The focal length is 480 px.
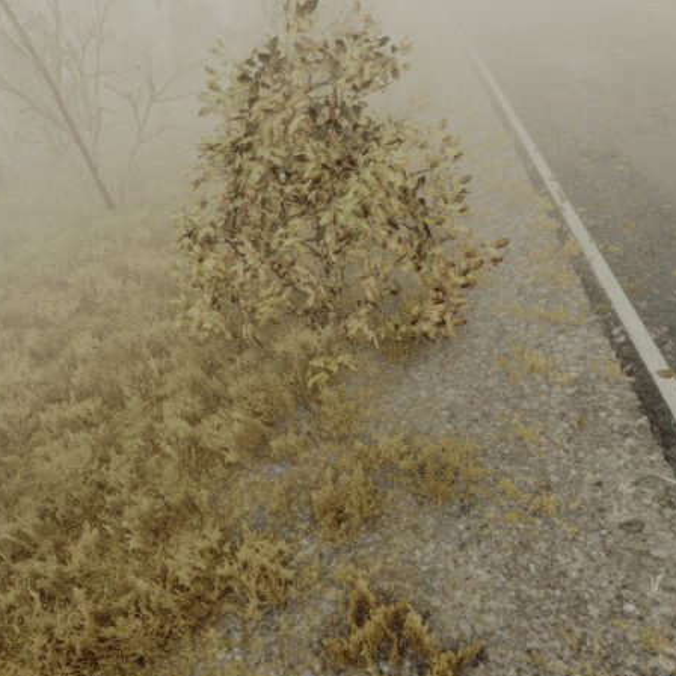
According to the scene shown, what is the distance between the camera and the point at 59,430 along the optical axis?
5.24 m

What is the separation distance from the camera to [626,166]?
26.2 feet

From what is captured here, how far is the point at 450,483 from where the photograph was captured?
4112mm

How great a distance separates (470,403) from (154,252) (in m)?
5.08

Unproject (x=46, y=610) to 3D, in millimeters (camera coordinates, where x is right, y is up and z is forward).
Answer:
(-2375, -2206, 3905)

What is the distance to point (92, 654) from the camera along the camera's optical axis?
11.8ft

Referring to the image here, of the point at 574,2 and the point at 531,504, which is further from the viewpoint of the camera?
the point at 574,2

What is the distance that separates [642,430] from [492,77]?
1349cm

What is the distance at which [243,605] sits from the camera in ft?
11.8

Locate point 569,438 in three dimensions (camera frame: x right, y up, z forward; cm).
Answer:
(201, -87, 430)

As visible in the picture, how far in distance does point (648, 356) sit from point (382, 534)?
307 centimetres

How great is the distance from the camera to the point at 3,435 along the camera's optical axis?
559 cm

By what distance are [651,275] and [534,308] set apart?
133 centimetres

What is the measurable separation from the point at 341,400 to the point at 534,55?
52.5 ft

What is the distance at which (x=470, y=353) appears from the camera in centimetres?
532

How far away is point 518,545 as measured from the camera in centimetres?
364

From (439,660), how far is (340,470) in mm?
1732

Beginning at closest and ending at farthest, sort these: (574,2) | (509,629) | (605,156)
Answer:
(509,629), (605,156), (574,2)

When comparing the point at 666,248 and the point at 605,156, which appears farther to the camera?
the point at 605,156

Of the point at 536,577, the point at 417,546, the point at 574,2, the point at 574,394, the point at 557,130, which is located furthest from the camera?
the point at 574,2

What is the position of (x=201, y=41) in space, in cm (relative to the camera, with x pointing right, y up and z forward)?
(-612, 1328, 2101)

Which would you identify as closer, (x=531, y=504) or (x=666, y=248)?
(x=531, y=504)

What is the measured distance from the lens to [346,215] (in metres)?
4.05
